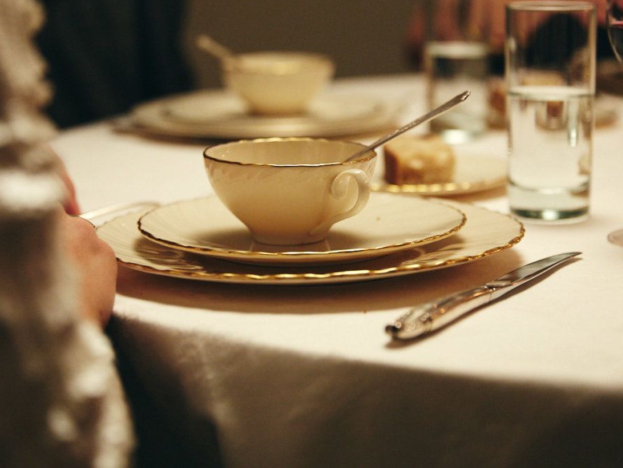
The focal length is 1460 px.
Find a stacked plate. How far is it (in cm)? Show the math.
Position in the image: (328, 260)
Opposite edges: (112, 246), (524, 231)
Apparent span = √((524 - 112)² + (246 - 231)²) = 412 px
Real span ≈ 24.9 cm
Distance from the camera = focal length · real span / apparent span = 1460 · 24.9 / 412 = 88.2 cm
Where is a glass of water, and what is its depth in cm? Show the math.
Position in the image: (551, 107)
Opposite edges: (549, 220), (551, 1)
Apparent span = √((551 - 549)² + (220 - 1)²) = 219 px
Real span ≈ 15.2 cm
Distance from the camera = focal length · real span / apparent span = 1460 · 15.2 / 219 = 101.3 cm
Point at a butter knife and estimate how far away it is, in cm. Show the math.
Position in the image: (467, 300)
Opposite edges: (389, 334), (579, 252)
Apparent span = √((579 - 389)² + (334 - 252)²) = 207 px
Real span ≈ 11.2 cm
Distance from the camera = focal length · real span / apparent span = 1460 · 11.2 / 207 = 79.0 cm
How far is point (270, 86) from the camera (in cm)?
138.0
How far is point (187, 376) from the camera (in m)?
0.79
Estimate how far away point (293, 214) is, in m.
0.86
